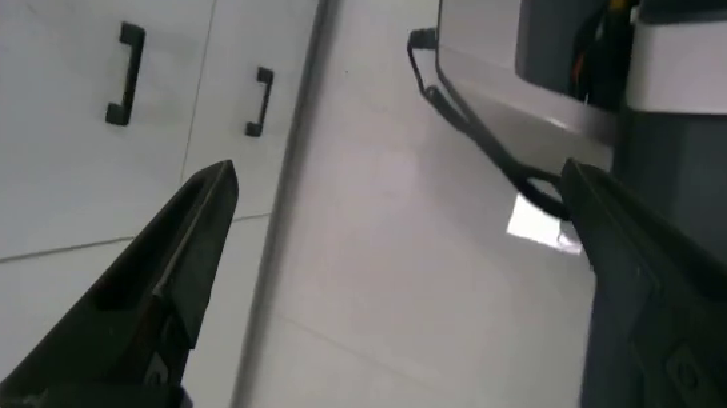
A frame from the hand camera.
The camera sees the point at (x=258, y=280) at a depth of 786 mm.
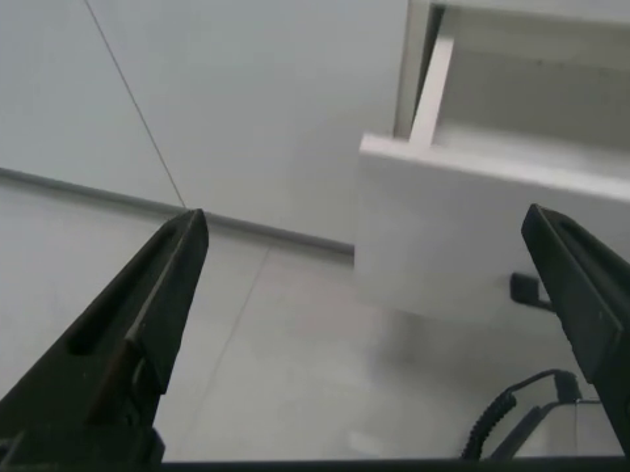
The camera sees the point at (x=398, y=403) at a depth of 728 mm.
